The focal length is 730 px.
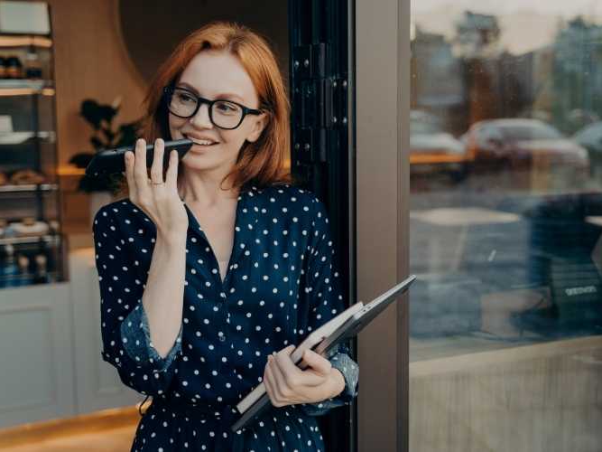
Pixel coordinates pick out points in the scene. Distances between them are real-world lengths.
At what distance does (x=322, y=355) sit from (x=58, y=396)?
2.56 meters

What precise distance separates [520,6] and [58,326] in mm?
2436

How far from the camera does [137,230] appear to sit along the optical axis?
1.16 metres

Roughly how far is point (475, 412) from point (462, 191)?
0.49 m

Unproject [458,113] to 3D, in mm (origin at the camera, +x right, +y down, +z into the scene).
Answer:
(324, -230, 1488)

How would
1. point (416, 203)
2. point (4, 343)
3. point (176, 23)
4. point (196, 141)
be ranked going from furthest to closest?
point (176, 23), point (4, 343), point (416, 203), point (196, 141)

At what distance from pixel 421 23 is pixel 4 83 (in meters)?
2.29

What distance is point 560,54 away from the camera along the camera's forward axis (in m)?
1.55

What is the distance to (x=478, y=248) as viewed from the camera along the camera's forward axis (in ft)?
5.12

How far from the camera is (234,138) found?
1.15 meters

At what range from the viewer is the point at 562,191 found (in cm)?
158

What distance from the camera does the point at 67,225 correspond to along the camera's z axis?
12.0 ft

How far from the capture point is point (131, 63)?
4.02 m

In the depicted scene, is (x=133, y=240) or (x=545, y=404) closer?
(x=133, y=240)

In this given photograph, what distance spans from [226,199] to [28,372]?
2.31 meters

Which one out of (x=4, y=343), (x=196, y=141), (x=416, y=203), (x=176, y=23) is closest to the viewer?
(x=196, y=141)

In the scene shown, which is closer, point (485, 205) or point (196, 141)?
point (196, 141)

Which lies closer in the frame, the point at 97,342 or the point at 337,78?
the point at 337,78

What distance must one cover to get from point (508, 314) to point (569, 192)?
0.30 metres

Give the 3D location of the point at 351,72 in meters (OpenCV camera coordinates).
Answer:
(0.09, -0.26, 1.24)

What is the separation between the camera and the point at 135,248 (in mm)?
1150

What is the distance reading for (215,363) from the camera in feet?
3.68

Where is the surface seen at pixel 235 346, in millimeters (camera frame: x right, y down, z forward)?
(-102, 187, 1131)
